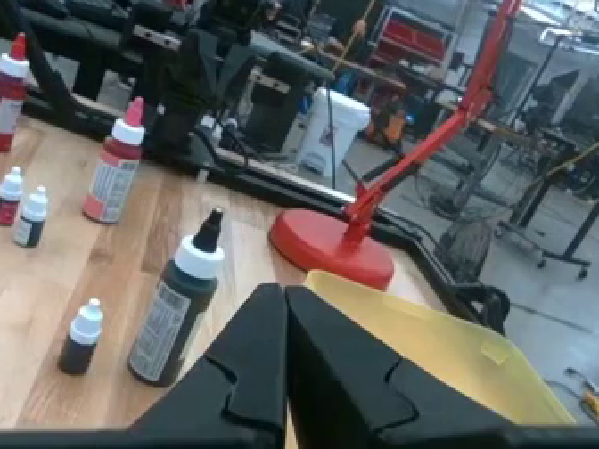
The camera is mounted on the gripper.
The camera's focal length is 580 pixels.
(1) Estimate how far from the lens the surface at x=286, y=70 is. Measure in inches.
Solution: I'd say 23.5 inches.
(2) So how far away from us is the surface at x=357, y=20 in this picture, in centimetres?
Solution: Roughly 443.8 centimetres.
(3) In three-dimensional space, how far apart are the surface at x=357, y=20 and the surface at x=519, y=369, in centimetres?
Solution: Straight line: 430.5 centimetres.
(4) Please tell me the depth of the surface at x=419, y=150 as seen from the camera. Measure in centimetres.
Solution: 71.0 centimetres, roughly.
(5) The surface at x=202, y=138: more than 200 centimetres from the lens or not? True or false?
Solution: False.
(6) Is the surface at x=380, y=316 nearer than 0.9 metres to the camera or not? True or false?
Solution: True.
